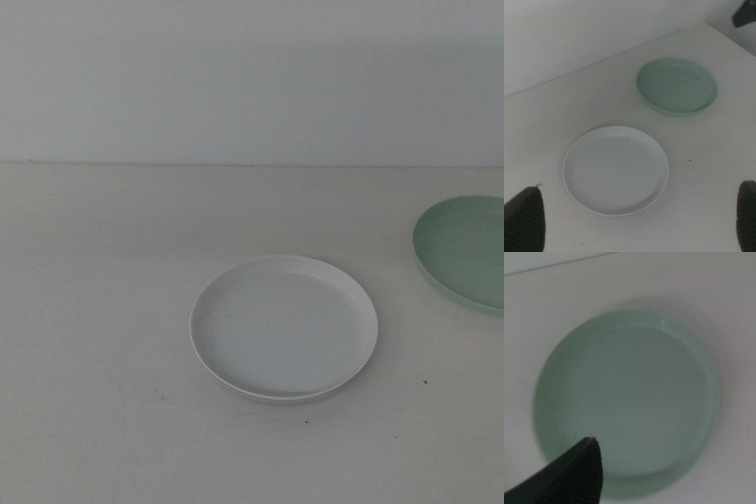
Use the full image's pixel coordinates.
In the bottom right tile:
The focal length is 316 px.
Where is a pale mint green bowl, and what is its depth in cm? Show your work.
Location: (627, 403)
Endpoints: (552, 351), (703, 451)
Span in pixels = √((703 − 552)² + (451 − 351)²) = 181 px
Real span ≈ 18.1 cm
Depth = focal length × real span ÷ span in pixels = 316 × 18.1 ÷ 181 = 31.6 cm
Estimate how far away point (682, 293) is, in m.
0.342
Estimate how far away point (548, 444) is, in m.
0.306
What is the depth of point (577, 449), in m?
0.104
